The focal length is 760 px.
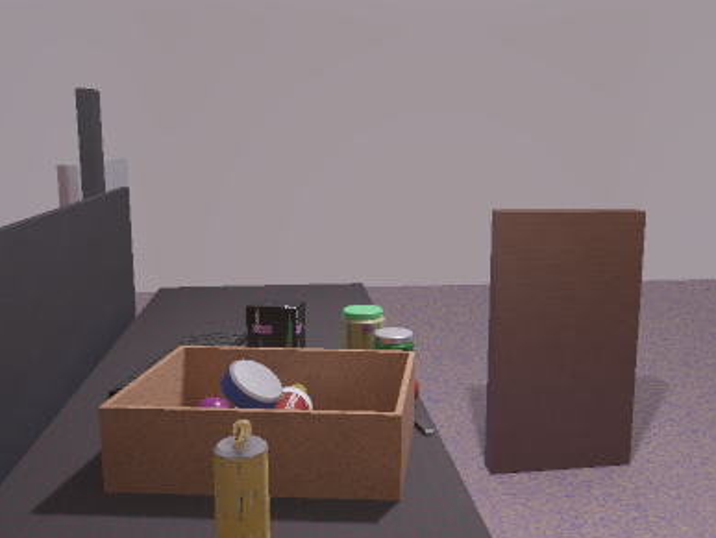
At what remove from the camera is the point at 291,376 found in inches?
51.70

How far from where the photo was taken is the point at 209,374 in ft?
4.369

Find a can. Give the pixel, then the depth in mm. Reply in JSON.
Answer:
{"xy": [241, 505], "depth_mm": 774}

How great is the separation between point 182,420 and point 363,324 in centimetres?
53.8

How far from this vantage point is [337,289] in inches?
94.75

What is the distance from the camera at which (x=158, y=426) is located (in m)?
1.040

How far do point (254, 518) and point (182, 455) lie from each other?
292mm

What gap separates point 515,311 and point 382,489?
1.609 meters

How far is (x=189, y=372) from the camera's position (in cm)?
133.6

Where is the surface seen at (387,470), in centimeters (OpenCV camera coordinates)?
(4.0, 26.8, 100.9)

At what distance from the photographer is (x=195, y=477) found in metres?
1.047

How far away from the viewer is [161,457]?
1.047 meters

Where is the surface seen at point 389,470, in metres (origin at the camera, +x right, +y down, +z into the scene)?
(0.042, 0.268, 1.009)

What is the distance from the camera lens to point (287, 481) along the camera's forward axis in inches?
40.57

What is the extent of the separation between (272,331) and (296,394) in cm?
30.3
